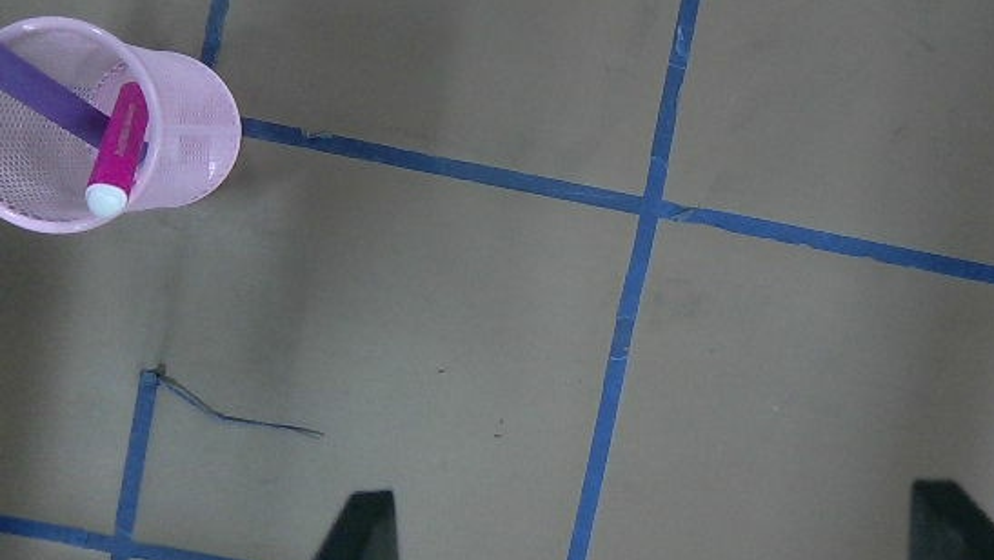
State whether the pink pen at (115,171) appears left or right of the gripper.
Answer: My answer: left.
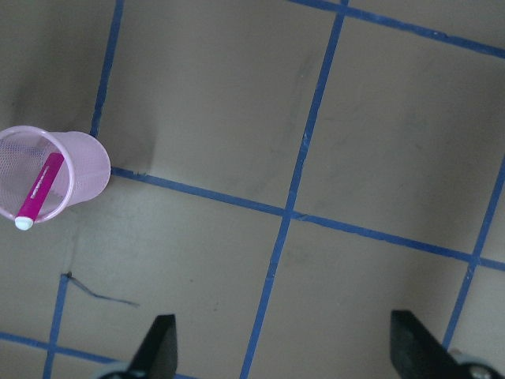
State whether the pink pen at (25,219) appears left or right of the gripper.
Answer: My answer: left.
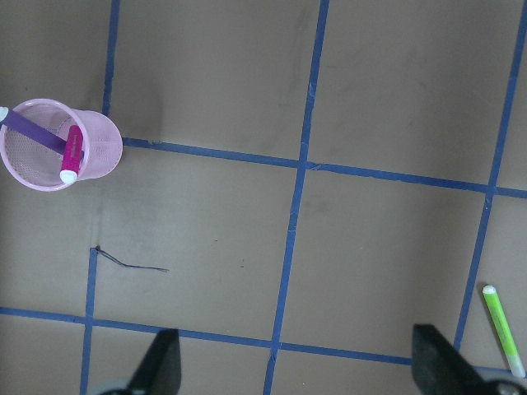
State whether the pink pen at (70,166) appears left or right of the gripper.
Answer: My answer: left.
